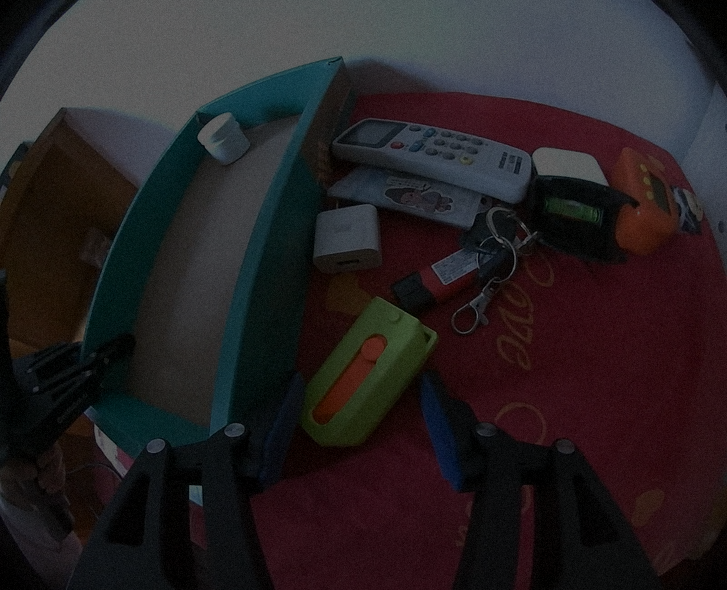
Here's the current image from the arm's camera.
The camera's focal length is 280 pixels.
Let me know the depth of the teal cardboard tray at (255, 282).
10.2 centimeters.
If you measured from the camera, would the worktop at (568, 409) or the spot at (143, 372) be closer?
The worktop at (568, 409).
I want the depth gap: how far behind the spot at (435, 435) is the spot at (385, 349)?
2.1 centimeters.
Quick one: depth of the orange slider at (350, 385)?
11.0 centimeters.
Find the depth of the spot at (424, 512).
10.2 centimeters.
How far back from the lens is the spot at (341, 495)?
11.4 centimeters.
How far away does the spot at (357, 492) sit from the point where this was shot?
11.3 centimeters.
